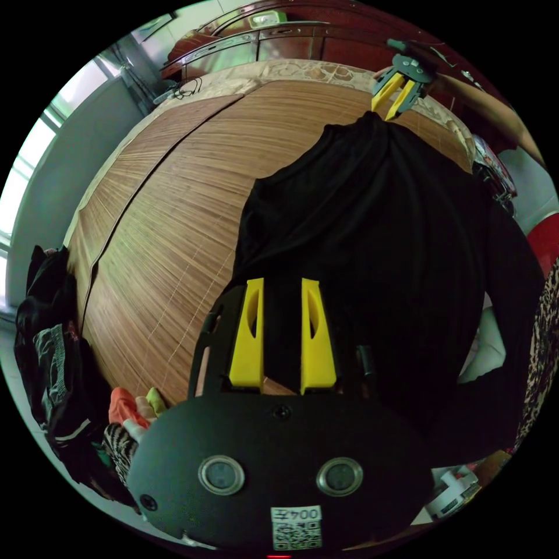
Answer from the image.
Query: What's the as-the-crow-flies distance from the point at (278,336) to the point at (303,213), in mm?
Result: Approx. 175 millimeters
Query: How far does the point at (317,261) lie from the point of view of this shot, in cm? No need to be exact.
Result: Approx. 21 centimeters
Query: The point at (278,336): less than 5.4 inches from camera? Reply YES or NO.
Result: NO
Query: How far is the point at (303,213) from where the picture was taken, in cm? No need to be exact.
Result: Approx. 23 centimeters
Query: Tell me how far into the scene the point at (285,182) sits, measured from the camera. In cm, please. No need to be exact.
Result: Approx. 25 centimeters
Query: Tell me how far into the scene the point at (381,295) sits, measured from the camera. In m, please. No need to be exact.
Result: Approx. 0.19 meters
